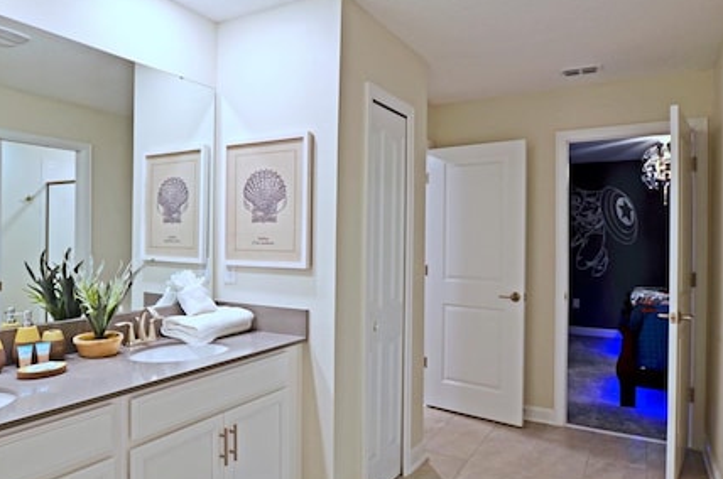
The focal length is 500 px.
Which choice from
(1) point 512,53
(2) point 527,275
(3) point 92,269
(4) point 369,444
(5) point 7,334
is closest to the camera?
(5) point 7,334

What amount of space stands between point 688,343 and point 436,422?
1697mm

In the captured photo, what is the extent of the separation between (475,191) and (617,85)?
3.86 feet

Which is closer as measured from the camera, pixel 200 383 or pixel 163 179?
pixel 200 383

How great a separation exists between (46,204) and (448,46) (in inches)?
86.6

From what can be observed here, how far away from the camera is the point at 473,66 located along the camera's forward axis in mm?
3200

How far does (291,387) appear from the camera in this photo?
87.4 inches

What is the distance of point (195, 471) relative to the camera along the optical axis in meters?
1.74

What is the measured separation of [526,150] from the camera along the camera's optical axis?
369 centimetres

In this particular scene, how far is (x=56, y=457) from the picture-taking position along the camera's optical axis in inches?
52.1

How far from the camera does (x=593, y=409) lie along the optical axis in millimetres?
4067

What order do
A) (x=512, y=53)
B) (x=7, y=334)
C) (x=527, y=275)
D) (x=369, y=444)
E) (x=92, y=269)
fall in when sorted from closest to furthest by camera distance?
(x=7, y=334)
(x=92, y=269)
(x=369, y=444)
(x=512, y=53)
(x=527, y=275)

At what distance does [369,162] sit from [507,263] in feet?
5.61

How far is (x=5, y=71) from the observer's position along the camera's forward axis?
1725 millimetres

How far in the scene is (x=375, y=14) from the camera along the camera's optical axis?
8.00 ft

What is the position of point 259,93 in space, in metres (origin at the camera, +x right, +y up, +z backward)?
(-0.50, 0.71, -2.40)

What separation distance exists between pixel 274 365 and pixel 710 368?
2.72 m

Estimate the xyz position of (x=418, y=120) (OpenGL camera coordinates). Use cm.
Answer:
(33, 71, -300)

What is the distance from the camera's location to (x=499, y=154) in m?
3.71

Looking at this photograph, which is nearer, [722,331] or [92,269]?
[92,269]

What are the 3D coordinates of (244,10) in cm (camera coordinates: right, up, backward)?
(-58, 111, -239)

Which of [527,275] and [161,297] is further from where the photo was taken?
[527,275]

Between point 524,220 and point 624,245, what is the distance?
3.74 metres
